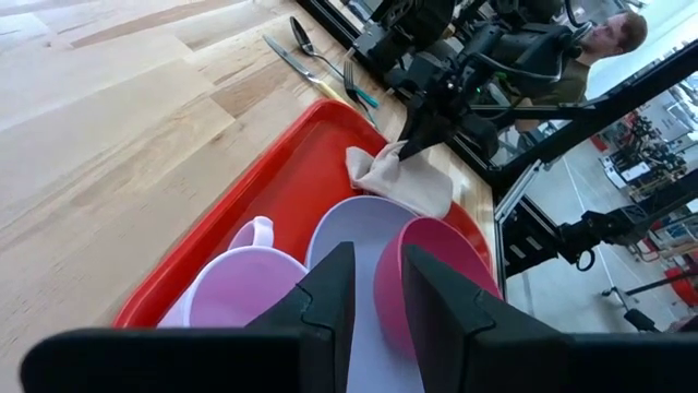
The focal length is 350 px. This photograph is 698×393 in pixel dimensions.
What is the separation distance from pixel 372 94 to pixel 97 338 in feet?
2.167

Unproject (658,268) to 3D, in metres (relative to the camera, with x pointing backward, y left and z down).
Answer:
(-4.725, -4.153, 0.928)

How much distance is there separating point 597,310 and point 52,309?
13.930 ft

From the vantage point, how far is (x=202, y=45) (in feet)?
1.404

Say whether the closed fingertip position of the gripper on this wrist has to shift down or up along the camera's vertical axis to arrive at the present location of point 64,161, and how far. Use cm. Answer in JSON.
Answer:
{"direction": "up", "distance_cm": 4.7}

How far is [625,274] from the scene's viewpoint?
4.142 meters

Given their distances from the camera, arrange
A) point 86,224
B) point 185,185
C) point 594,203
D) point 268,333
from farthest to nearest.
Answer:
point 594,203 → point 185,185 → point 86,224 → point 268,333

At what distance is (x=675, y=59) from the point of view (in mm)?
553

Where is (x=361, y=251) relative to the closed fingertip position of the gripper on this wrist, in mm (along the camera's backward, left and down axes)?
(-282, -1, 39)

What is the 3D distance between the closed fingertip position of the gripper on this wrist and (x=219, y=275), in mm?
134

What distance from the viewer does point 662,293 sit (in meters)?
4.308

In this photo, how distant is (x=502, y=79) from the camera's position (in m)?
0.421

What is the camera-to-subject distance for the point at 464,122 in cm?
43.1

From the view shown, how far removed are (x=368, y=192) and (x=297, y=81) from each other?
0.659 feet

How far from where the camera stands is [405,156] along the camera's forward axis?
1.642ft

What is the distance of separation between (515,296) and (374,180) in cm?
262.7

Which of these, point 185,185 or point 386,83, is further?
point 386,83

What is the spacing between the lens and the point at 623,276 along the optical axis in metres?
4.065

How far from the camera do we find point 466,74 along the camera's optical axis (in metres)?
0.439

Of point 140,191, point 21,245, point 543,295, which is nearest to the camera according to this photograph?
point 21,245

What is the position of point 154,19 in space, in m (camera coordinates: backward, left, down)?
(-0.399, 0.225, -0.206)

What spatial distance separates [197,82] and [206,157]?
0.106 m

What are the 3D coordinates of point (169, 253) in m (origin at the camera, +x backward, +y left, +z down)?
(-0.269, 0.139, 0.042)

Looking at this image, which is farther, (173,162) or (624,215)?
(624,215)

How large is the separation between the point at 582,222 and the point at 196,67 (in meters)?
0.851

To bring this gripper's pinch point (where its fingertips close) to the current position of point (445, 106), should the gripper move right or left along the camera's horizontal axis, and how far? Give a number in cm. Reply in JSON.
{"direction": "right", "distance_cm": 11.1}

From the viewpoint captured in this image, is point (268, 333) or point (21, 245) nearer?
point (268, 333)
